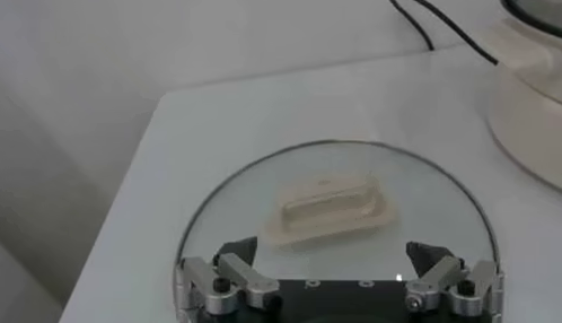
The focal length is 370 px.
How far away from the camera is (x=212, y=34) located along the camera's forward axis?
1.858 ft

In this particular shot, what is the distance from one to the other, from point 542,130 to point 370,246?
7.45 inches

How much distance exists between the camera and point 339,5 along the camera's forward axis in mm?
539

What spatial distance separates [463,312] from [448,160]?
0.28 m

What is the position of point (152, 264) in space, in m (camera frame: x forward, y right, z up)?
(0.356, -0.118, -0.096)

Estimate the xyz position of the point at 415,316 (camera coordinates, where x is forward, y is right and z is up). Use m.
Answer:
(0.138, 0.052, -0.059)

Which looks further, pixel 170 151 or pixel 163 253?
pixel 170 151

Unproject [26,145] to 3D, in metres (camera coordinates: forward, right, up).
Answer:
(0.677, -0.438, 0.029)

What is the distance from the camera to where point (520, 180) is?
13.73 inches

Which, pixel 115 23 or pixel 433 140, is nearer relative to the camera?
pixel 433 140

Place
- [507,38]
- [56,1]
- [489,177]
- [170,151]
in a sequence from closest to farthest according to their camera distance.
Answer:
[507,38] → [489,177] → [170,151] → [56,1]

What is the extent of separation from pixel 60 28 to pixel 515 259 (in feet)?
2.10

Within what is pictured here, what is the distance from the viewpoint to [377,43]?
22.59 inches

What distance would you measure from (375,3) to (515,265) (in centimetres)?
40.9

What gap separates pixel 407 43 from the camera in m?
0.57

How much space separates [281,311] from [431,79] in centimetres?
45.9

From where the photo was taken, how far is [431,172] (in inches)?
14.67

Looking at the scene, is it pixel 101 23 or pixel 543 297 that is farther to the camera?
pixel 101 23

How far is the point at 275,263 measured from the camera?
12.81 inches

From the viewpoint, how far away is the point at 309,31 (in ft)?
1.85

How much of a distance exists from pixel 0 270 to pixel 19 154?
0.20m

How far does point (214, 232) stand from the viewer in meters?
0.37

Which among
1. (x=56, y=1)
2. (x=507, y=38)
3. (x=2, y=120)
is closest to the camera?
(x=507, y=38)
